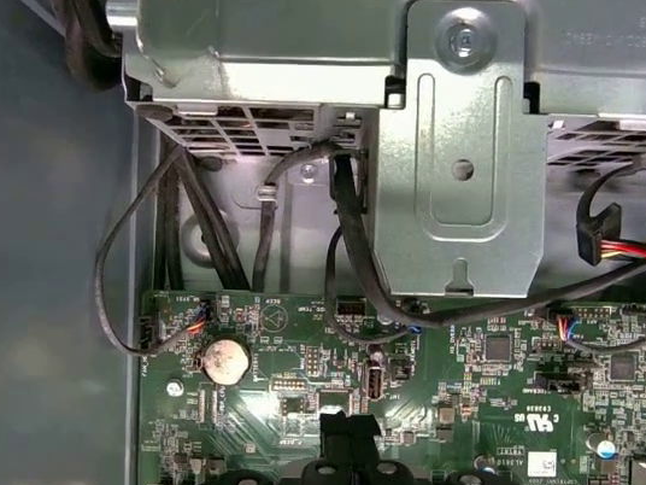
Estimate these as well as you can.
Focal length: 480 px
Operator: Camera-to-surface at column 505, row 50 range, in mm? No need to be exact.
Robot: 135 millimeters.
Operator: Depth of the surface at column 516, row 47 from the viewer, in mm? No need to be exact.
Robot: Close to 135 millimeters.
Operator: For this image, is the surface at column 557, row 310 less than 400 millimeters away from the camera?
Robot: Yep.
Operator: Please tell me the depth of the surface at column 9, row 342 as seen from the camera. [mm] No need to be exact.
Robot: It's 125 millimeters away.
